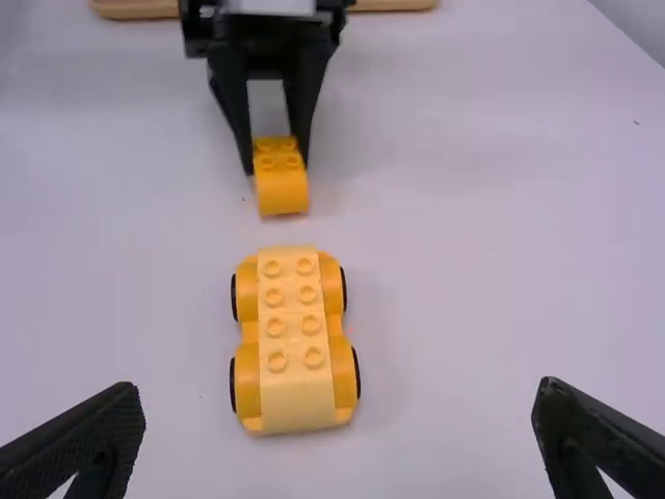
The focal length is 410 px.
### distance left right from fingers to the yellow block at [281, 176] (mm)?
Maybe 35 millimeters left.

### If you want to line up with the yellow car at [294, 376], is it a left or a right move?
Confirmed: left.

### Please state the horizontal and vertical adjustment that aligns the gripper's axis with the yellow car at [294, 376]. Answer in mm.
Shift 18 millimeters left and 52 millimeters down.

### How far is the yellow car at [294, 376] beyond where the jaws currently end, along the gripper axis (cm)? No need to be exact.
7 centimeters ahead.

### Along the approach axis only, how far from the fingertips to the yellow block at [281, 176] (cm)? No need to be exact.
It's 18 centimeters.

